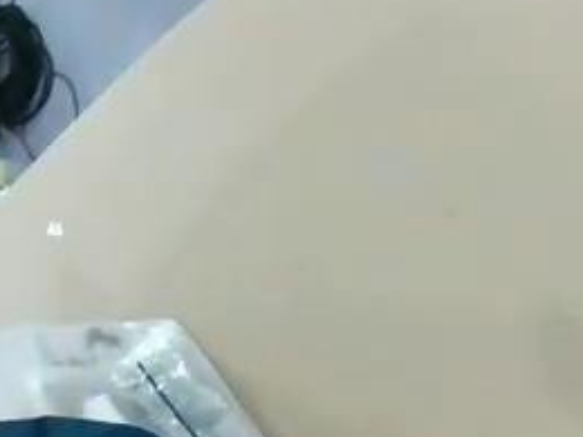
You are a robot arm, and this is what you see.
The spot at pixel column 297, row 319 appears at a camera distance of 51 centimeters.
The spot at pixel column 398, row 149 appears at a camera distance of 47 centimeters.
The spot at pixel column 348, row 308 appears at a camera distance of 48 centimeters.
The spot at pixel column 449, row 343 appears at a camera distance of 43 centimeters.
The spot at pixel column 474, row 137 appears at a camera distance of 44 centimeters.
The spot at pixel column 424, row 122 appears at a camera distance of 46 centimeters.
